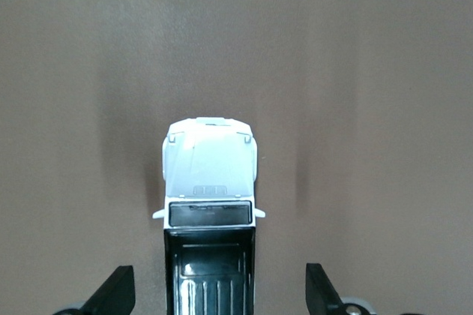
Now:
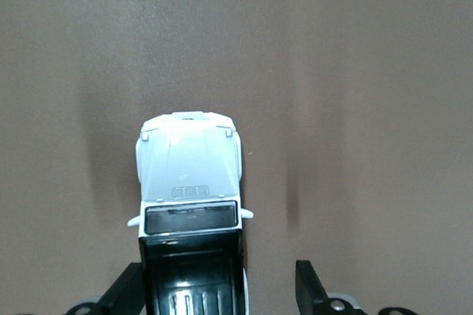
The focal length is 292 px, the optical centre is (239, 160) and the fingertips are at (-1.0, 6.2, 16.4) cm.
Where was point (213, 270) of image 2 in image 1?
[228, 262]
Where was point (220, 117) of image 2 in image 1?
[240, 124]
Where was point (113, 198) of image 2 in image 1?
[137, 191]
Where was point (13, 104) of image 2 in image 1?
[52, 101]
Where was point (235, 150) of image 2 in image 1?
[252, 155]
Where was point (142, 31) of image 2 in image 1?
[171, 40]
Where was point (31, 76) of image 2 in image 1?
[69, 77]
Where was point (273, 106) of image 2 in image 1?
[288, 116]
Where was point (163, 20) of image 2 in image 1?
[191, 31]
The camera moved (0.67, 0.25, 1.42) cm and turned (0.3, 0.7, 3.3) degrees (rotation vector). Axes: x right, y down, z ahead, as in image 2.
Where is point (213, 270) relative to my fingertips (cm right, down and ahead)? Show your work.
Match in image 1: (228, 262)
Lens distortion: small
Without the rotation = (228, 262) rotated by (-0.3, -0.7, -3.3) degrees = (230, 264)
Shift in x = 230 - 213 = 17 px
Pixels from centre = 230 - 239 = -9 px
Depth = (focal length * move right - pixels from centre * move ahead) / shift = (292 * 0.67 - (-9) * 1.42) / 17 = (195.64 - (-12.78)) / 17 = 208.42 / 17 = 12.3 cm
Right of the camera = (x - centre x) * depth / focal length = (213 - 239) * 12.3 / 292 = -1.1 cm
Down from the camera = (y - centre y) * depth / focal length = (270 - 160) * 12.3 / 292 = 4.6 cm
From the fingertips = (right, down, depth) - fingertips = (-1.1, 4.6, 12.3) - (-1.0, 6.2, 16.4) = (-0.1, -1.6, -4.1) cm
Between the fingers? no
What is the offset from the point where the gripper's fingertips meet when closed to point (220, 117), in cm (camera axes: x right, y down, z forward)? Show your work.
Match in image 1: (240, 124)
Lens distortion: small
Without the rotation = (240, 124) rotated by (-0.3, -0.7, -3.3) degrees = (234, 126)
Shift in x = 234 - 220 = 14 px
Pixels from centre = 234 - 239 = -5 px
Depth = (focal length * move right - pixels from centre * move ahead) / shift = (292 * 0.67 - (-5) * 1.42) / 14 = (195.64 - (-7.1)) / 14 = 202.74 / 14 = 14.5 cm
Right of the camera = (x - centre x) * depth / focal length = (220 - 239) * 14.5 / 292 = -0.9 cm
Down from the camera = (y - centre y) * depth / focal length = (117 - 160) * 14.5 / 292 = -2.1 cm
From the fingertips = (right, down, depth) - fingertips = (-0.9, -2.1, 14.5) - (-1.0, 6.2, 16.4) = (0.1, -8.3, -1.9) cm
Between the fingers? no
